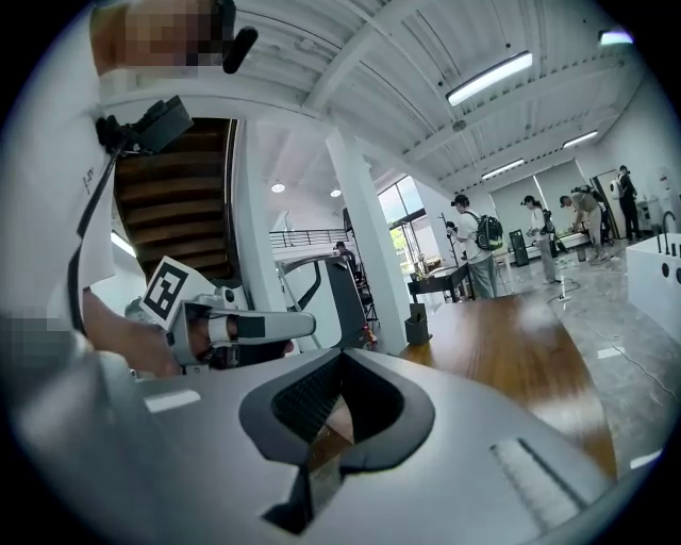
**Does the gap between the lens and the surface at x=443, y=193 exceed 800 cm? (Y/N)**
N.

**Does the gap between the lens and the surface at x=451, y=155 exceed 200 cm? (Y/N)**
Y.

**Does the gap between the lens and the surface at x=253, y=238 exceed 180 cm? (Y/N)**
N.

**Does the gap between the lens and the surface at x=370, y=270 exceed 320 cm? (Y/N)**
N.

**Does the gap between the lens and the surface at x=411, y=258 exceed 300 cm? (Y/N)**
Y.

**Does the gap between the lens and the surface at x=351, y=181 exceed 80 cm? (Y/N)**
Y.

